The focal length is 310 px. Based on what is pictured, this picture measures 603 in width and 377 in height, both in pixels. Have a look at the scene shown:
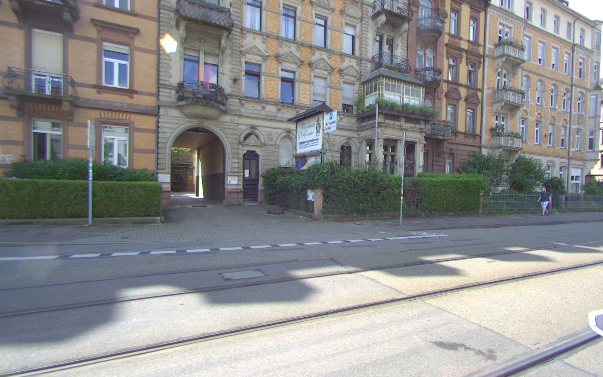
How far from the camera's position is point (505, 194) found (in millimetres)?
19858

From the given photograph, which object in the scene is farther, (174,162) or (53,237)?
(174,162)

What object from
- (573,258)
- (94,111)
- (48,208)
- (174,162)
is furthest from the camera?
(174,162)

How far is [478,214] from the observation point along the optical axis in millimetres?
16178

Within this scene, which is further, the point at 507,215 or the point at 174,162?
the point at 174,162

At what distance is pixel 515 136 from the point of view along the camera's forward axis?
27.5 meters

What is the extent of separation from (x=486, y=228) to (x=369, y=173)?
4.94 metres

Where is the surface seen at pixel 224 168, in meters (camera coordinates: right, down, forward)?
(-4.26, -1.03, 17.16)

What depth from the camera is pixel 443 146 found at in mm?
23732

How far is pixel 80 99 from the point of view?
46.3 feet

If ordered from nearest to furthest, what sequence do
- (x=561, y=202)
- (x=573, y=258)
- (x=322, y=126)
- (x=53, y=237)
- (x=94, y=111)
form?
(x=573, y=258) < (x=53, y=237) < (x=322, y=126) < (x=94, y=111) < (x=561, y=202)

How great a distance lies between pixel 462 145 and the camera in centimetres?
2606

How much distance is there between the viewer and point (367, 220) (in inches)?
504

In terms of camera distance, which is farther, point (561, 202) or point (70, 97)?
point (561, 202)

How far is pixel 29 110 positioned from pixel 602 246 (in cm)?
2088

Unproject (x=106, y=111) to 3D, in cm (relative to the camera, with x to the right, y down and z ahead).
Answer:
(-911, -344, 1455)

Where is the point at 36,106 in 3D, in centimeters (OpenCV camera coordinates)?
(-1138, -337, 1343)

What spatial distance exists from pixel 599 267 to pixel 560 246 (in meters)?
2.44

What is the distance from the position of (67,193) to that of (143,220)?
2.21 meters

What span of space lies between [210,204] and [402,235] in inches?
412

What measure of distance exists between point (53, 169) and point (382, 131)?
1673cm

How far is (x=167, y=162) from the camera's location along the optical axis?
15.7 metres

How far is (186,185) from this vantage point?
4225 cm
